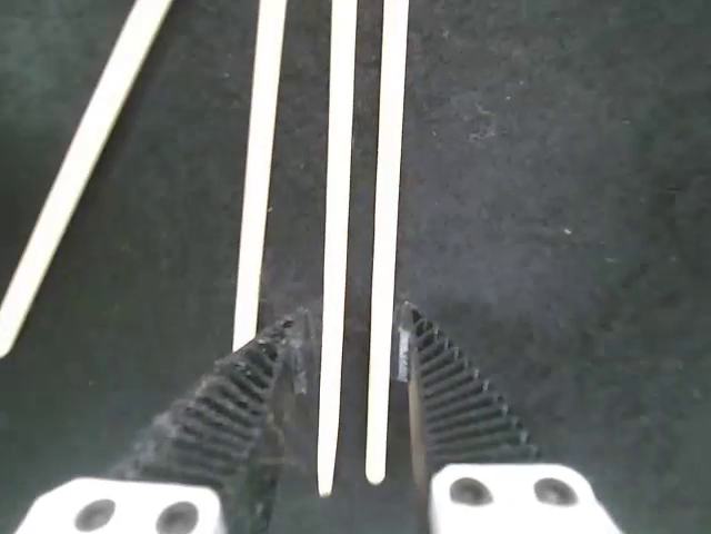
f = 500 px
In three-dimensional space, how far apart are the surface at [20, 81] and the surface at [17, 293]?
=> about 58 millimeters
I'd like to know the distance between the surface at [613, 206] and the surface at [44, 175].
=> about 157 millimeters
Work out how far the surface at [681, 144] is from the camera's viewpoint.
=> about 139 millimeters
